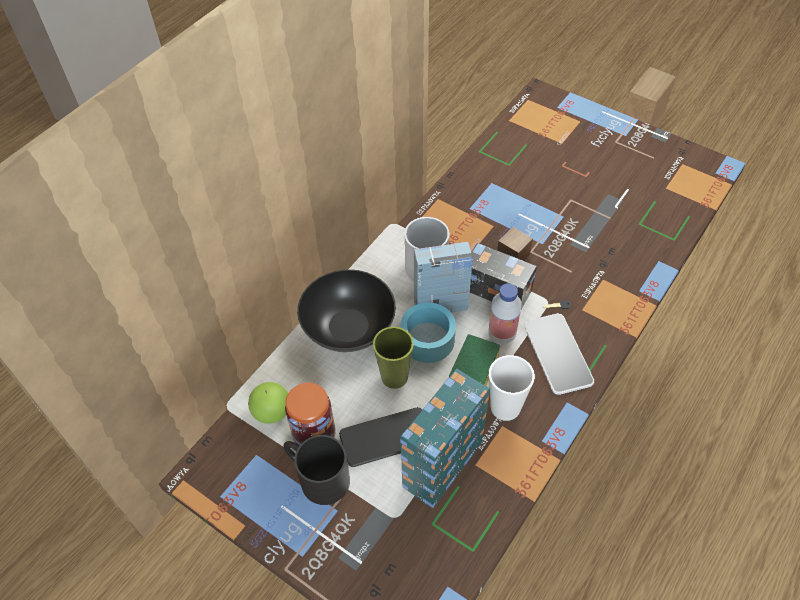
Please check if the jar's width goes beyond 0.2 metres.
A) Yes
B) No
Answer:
B)
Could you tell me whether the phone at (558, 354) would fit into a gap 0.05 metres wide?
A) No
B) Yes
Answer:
A)
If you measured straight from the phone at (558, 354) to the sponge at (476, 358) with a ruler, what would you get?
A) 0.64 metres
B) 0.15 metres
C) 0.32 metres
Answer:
B)
